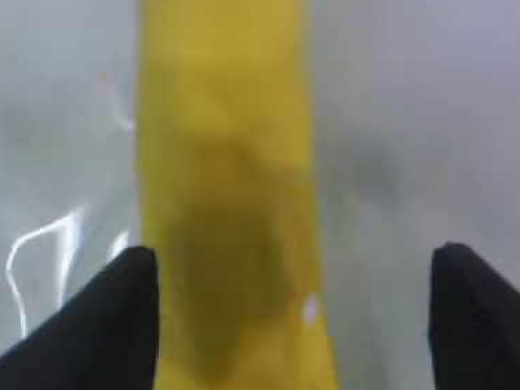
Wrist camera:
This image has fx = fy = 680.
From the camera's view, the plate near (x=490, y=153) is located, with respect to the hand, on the right.
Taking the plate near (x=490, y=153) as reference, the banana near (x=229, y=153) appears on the left side in the photo.
